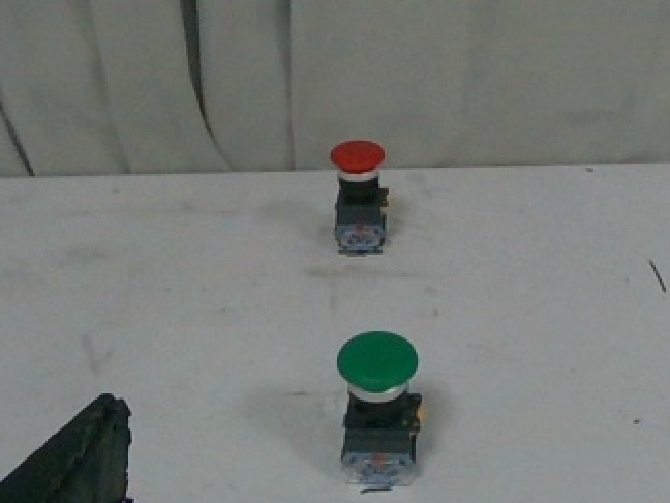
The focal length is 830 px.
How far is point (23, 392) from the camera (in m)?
0.48
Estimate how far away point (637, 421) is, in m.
0.45
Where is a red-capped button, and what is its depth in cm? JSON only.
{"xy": [352, 156], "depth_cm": 56.8}
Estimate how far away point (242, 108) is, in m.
0.66
